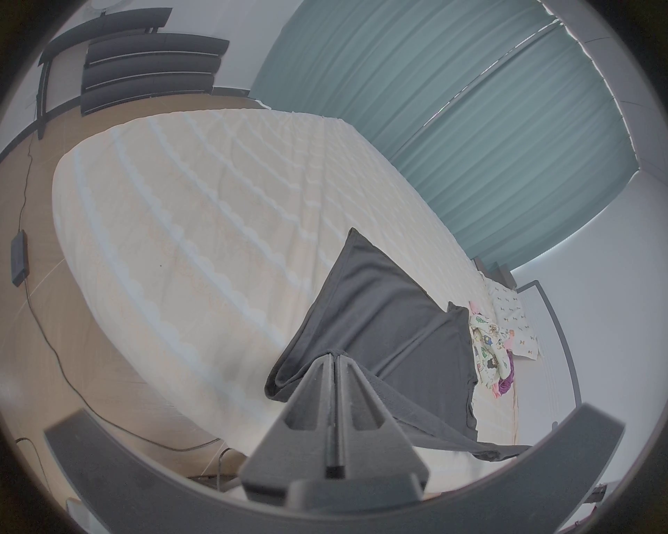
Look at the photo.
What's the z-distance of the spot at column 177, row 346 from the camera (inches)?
5 inches.
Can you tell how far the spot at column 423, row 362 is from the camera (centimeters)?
32 centimeters.
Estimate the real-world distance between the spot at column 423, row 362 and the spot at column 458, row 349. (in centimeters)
22 centimeters.
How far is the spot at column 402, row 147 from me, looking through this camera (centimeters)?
128 centimeters.
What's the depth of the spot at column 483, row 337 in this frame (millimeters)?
534 millimeters.
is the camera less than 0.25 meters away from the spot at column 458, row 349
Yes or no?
No.
